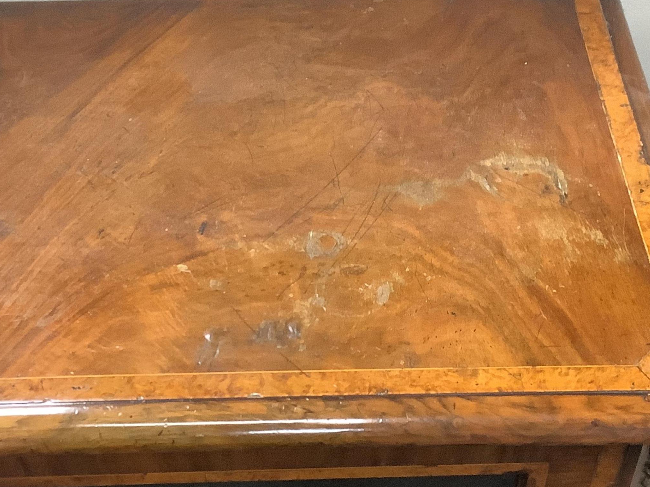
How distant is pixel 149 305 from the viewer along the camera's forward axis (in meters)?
0.55

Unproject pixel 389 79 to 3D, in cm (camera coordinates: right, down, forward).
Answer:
(5, -12, 72)

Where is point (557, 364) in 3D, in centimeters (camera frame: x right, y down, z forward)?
(12, 7, 52)

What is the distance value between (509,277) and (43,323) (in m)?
0.27

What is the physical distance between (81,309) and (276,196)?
5.8 inches

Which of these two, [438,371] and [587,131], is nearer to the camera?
[438,371]

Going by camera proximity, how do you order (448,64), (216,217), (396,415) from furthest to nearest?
(448,64) > (216,217) > (396,415)

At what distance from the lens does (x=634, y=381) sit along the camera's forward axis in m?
0.52

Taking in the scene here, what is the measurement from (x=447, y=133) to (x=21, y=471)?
1.16 feet

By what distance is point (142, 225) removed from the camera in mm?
607

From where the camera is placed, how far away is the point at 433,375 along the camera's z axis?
52 cm

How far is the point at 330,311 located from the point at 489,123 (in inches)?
8.2

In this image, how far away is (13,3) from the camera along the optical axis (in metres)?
0.78

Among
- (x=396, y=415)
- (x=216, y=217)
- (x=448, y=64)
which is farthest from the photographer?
(x=448, y=64)

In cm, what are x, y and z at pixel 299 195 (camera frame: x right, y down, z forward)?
(-2, -3, 63)

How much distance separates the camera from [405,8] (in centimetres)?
79

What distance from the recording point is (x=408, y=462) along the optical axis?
1.84ft

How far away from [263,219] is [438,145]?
0.14 metres

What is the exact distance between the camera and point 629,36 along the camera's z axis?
29.7 inches

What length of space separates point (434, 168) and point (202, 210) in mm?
154

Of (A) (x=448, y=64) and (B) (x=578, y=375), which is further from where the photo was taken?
(A) (x=448, y=64)

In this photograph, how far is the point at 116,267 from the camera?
0.58 metres
